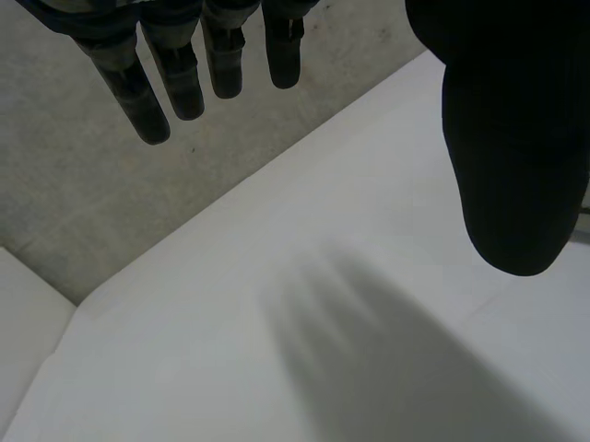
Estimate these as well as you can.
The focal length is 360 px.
If I'm looking through this camera, how far away is the spot at x=380, y=147?
Approx. 45.4 centimetres.

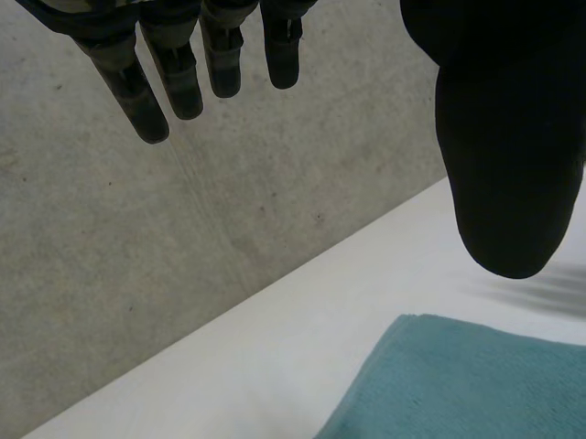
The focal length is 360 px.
If I'm looking through this camera, how far away is the spot at x=21, y=353?
Approx. 58.4 centimetres.

